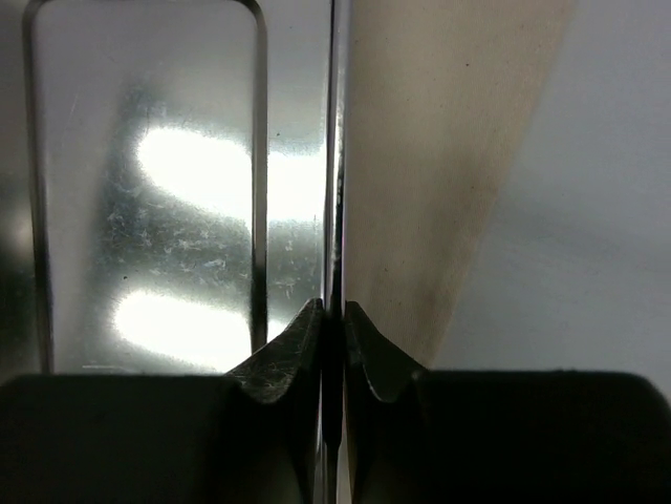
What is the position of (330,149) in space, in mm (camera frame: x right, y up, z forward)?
(-1, 39, 158)

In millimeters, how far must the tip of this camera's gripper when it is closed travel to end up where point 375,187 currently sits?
48

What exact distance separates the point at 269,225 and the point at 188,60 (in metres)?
0.07

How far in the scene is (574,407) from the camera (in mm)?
32

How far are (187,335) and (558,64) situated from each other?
17.8 cm

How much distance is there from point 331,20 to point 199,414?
15.7 centimetres

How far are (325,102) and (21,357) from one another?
163 millimetres

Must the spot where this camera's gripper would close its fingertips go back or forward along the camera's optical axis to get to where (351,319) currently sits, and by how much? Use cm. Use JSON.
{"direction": "back", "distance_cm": 2.9}

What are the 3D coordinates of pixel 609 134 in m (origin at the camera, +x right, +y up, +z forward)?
(0.104, 0.044, 0.154)

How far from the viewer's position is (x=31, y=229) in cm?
16.7

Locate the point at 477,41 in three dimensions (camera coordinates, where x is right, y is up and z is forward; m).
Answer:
(0.053, 0.077, 0.151)

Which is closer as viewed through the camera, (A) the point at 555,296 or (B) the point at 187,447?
(B) the point at 187,447

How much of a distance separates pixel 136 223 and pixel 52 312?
54 millimetres

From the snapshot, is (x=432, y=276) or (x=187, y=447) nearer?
(x=187, y=447)

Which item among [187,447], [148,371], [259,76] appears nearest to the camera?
[187,447]

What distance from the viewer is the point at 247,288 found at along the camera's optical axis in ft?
0.54

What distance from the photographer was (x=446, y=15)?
5.92 inches

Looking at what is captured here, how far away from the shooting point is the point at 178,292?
168 mm

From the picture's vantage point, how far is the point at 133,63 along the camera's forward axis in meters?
0.16

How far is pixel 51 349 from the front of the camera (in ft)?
0.57

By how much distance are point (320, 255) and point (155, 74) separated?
3.70 inches

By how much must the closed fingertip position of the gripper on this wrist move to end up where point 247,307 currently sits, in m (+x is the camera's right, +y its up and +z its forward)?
(-0.032, -0.004, 0.017)

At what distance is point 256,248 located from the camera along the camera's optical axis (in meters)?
0.16

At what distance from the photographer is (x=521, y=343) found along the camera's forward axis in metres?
0.16

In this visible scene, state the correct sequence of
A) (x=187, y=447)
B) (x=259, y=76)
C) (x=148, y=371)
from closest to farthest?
1. (x=187, y=447)
2. (x=259, y=76)
3. (x=148, y=371)

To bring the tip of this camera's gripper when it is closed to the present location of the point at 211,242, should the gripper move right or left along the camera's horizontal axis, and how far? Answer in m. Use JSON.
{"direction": "left", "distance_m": 0.046}
